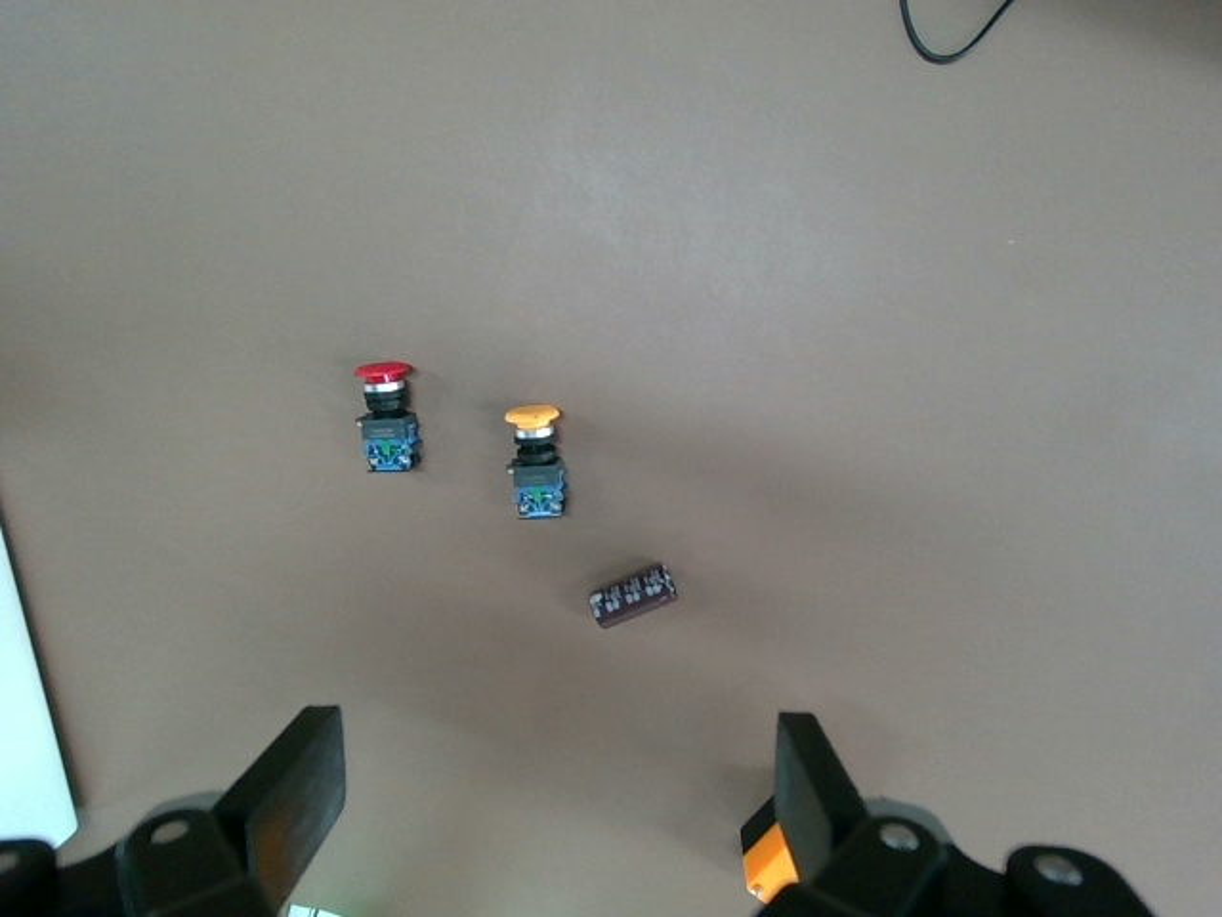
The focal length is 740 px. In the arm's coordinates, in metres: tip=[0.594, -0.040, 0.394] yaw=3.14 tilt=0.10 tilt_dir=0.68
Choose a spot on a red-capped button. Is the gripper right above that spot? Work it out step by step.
Red-capped button: pixel (384, 419)
Spot straight below the gripper: (636, 446)
Error right in the image: about -0.182 m
Error up in the image: about 0.025 m
Image right, in the arm's axes = (cos(yaw), sin(yaw)) = (cos(3.14), sin(3.14)) = (-1.000, 0.002)
Image up, in the arm's axes = (-sin(yaw), cos(yaw)) = (-0.002, -1.000)
Move = error right * image right + error up * image up = -0.182 * (-1.000, 0.002) + 0.025 * (-0.002, -1.000) = (0.182, -0.025) m
Goal = tip + move = (0.594, -0.040) + (0.182, -0.025) = (0.776, -0.065) m
Distance to move = sqrt(0.182^2 + (-0.025)^2) = 0.184 m
Lined up (within 0.02 m)? 0.184 >= 0.02, so no
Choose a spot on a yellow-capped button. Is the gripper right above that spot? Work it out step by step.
Yellow-capped button: pixel (535, 459)
Spot straight below the gripper: (636, 446)
Error right in the image: about -0.072 m
Error up in the image: about -0.005 m
Image right, in the arm's axes = (cos(yaw), sin(yaw)) = (cos(3.14), sin(3.14)) = (-1.000, 0.002)
Image up, in the arm's axes = (-sin(yaw), cos(yaw)) = (-0.002, -1.000)
Move = error right * image right + error up * image up = -0.072 * (-1.000, 0.002) + (-0.005) * (-0.002, -1.000) = (0.072, 0.005) m
Goal = tip + move = (0.594, -0.040) + (0.072, 0.005) = (0.666, -0.035) m
Distance to move = sqrt(0.072^2 + 0.005^2) = 0.072 m
Lined up (within 0.02 m)? 0.072 >= 0.02, so no
